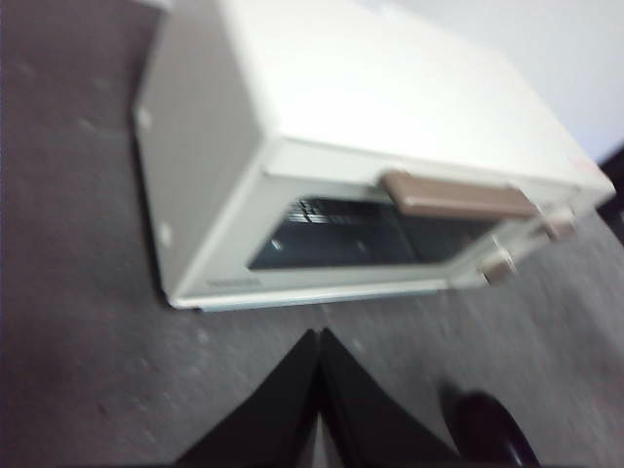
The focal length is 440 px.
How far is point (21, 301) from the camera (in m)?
0.301
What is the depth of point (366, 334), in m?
0.434
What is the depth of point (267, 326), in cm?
38.4
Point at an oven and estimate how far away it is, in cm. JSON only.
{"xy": [322, 146], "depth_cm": 22.4}
